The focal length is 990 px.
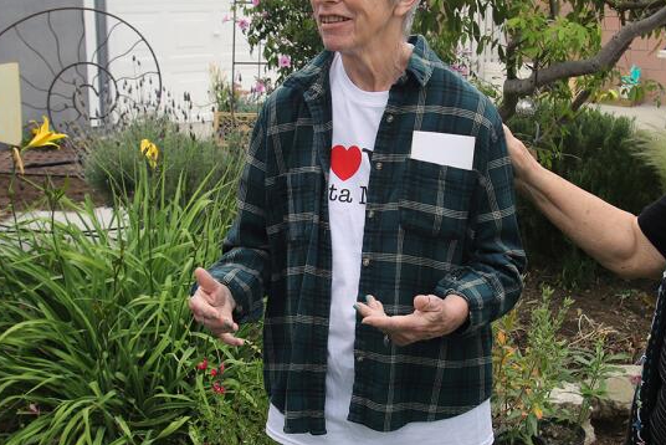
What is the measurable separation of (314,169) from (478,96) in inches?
15.0

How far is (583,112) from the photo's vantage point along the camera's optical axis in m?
6.41

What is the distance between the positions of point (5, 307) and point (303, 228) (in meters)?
2.12

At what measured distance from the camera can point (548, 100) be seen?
18.1 feet

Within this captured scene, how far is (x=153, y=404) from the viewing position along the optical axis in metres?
3.48

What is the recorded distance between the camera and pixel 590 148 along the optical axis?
629 centimetres

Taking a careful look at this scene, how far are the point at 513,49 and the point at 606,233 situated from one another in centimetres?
322

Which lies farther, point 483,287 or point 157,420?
point 157,420

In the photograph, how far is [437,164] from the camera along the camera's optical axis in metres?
2.07

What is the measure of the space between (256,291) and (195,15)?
27.7ft

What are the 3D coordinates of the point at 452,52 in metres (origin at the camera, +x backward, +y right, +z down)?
(-5.53, 0.67, -0.94)

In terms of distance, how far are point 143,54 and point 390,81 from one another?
803cm

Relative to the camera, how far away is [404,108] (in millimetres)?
2089

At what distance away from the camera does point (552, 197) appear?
2217mm

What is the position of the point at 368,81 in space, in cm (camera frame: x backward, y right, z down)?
(-214, 8, -30)

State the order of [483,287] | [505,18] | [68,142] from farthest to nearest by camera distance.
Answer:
1. [68,142]
2. [505,18]
3. [483,287]

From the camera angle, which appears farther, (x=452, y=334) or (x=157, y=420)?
(x=157, y=420)

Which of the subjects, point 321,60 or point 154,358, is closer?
point 321,60

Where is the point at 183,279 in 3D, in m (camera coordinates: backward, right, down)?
(-3.82, -0.57, 0.22)

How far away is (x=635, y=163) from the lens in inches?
241

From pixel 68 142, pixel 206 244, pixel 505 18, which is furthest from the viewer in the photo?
pixel 68 142

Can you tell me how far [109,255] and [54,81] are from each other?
5.37 meters

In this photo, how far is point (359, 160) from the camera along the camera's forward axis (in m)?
2.12
